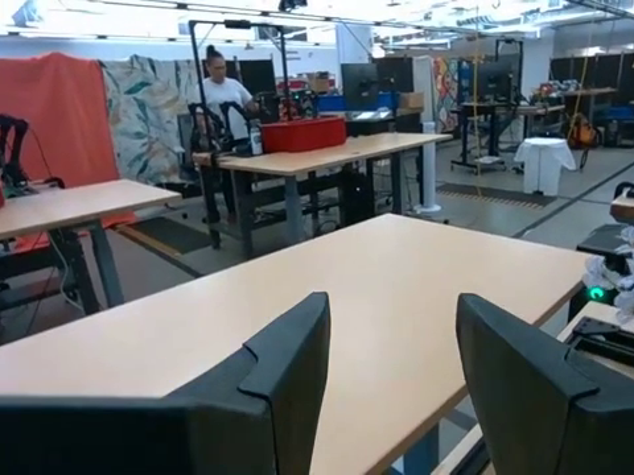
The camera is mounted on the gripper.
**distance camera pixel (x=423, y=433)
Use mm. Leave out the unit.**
568

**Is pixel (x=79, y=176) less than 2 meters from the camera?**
no

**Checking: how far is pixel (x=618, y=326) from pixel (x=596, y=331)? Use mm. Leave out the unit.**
46

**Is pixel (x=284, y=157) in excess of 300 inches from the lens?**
no

